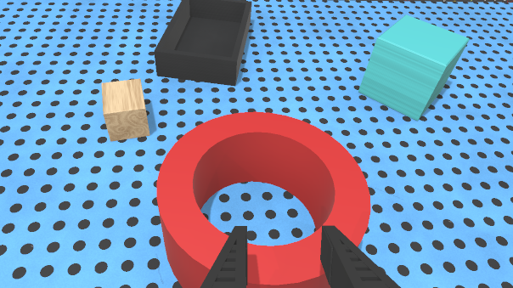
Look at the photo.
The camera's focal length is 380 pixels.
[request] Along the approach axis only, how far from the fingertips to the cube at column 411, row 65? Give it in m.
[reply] roughly 0.171 m
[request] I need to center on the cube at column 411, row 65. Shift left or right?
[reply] right
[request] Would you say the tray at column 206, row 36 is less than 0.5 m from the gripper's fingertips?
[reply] yes
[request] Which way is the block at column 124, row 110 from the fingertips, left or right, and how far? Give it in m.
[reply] 0.099 m left
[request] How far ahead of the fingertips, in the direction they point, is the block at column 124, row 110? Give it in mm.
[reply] roughly 130 mm
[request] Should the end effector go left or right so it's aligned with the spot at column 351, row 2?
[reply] right
